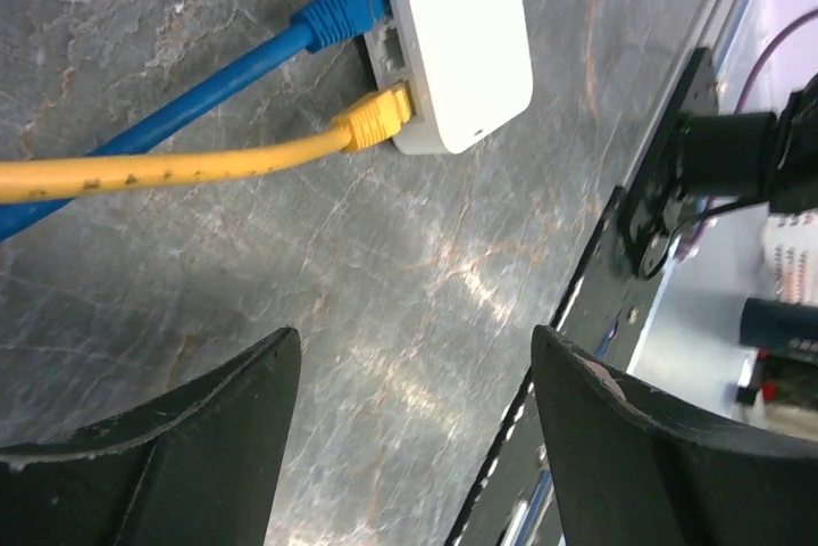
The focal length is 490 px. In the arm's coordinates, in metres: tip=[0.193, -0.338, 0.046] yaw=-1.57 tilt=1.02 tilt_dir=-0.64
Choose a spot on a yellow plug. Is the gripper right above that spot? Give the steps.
Yellow plug: at (376, 116)
Where the gripper would land: (337, 316)
Offset right in the image: about -0.003 m
Offset up in the image: about 0.065 m
Image right, in the arm's axes = (cos(yaw), sin(yaw)) = (cos(-1.57), sin(-1.57)) = (0.001, -1.000)
Image up, in the arm's axes = (-sin(yaw), cos(yaw)) = (1.000, 0.001)
Move = offset right * image right + offset up * image up = -0.003 * (0.001, -1.000) + 0.065 * (1.000, 0.001) = (0.065, 0.003) m
New position = tip + move = (0.193, -0.338) + (0.065, 0.003) = (0.258, -0.335) m
Length of the move = sqrt(0.065^2 + 0.003^2) = 0.065 m
Lined up (within 0.02 m)? 0.065 >= 0.02, so no
